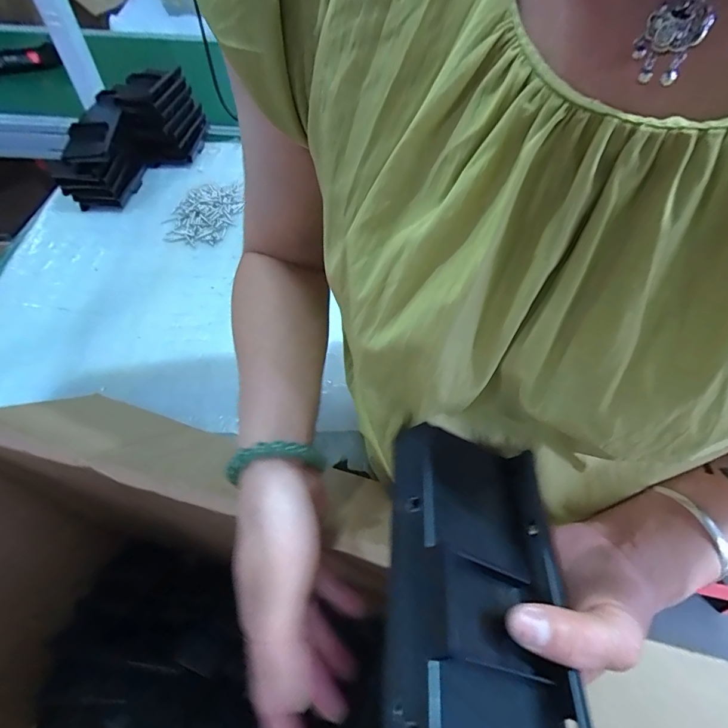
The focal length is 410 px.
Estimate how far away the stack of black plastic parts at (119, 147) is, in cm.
78.3
